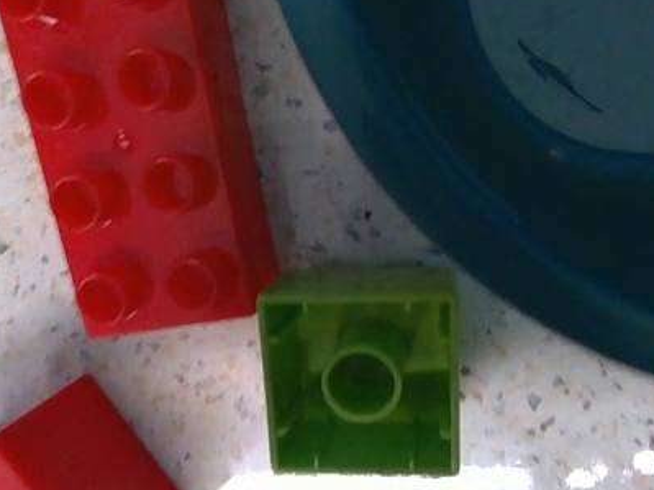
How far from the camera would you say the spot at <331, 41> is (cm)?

~5.4 centimeters

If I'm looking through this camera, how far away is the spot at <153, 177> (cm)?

~10.5 centimeters

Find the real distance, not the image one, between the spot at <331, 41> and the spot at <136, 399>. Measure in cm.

~10.3 centimeters

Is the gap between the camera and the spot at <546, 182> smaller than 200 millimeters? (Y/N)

Y

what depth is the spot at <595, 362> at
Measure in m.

~0.117 meters

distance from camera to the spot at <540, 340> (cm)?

~11.8 centimeters

